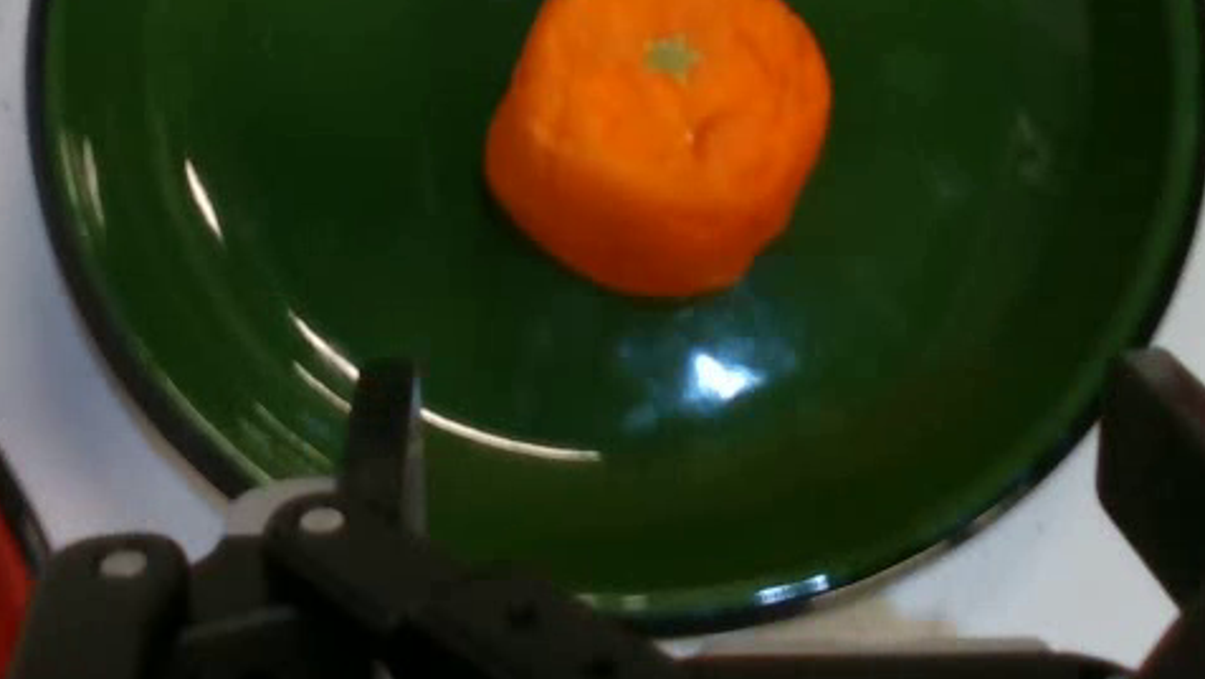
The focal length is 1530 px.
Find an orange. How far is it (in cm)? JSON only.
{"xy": [664, 110], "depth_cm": 27.0}
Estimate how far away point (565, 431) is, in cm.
29.9
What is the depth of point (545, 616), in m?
0.110
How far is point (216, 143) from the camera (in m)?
0.316
